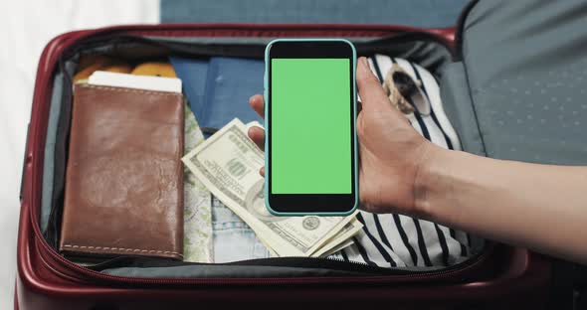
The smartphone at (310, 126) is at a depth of 79.6 cm.
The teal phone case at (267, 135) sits 78.9 cm from the camera.
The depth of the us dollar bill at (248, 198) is 88.3 cm.
